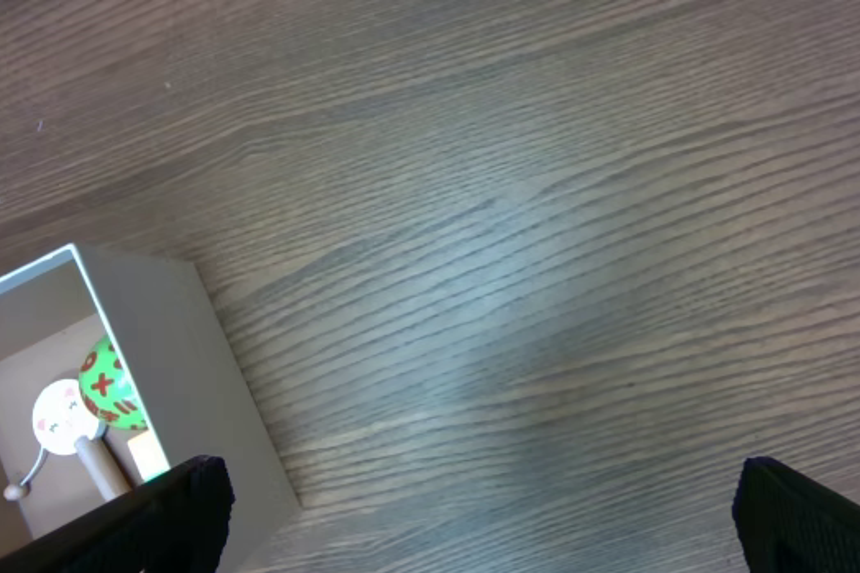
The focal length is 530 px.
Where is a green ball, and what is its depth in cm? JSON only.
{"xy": [109, 394], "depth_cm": 29.8}
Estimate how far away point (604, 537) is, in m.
0.340
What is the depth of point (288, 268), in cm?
36.3
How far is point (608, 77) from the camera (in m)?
0.352
